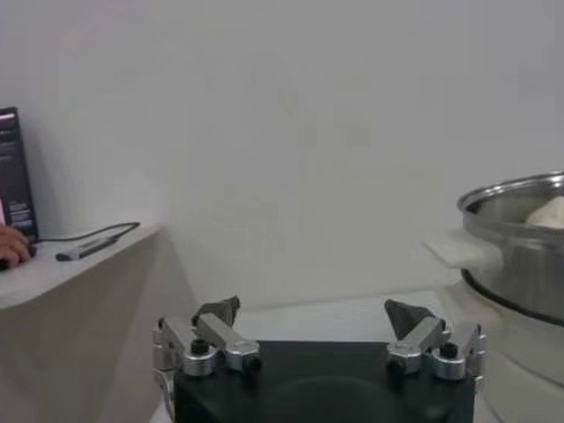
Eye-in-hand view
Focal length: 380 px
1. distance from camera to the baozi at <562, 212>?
397 millimetres.
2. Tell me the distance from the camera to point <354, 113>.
674 millimetres.
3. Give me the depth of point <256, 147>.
707 millimetres.
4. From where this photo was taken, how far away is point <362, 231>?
705 millimetres.
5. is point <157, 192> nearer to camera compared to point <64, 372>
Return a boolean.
True
